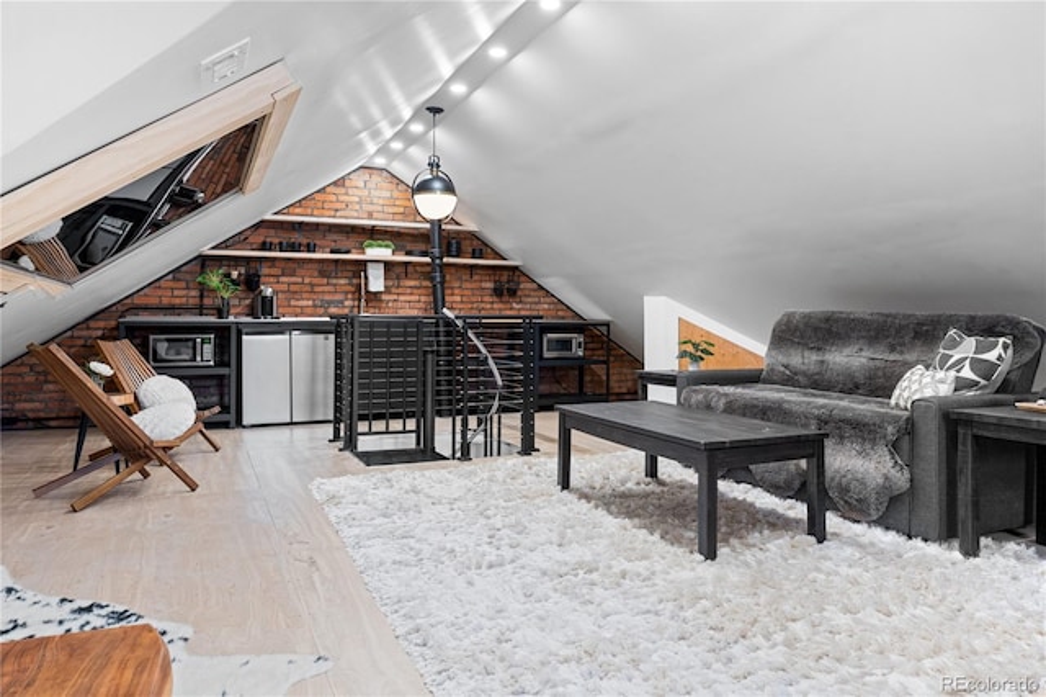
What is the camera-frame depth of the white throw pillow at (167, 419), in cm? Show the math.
Opposite edges: (135, 424), (195, 409)
Real size across the view ≈ 32.7 cm
Apparent size = √((195 − 135)² + (424 − 409)²) = 62 px
Focal length ≈ 700 px
Distance from the camera = focal length × real size / apparent size = 700 × 32.7 / 62 = 369.2 cm
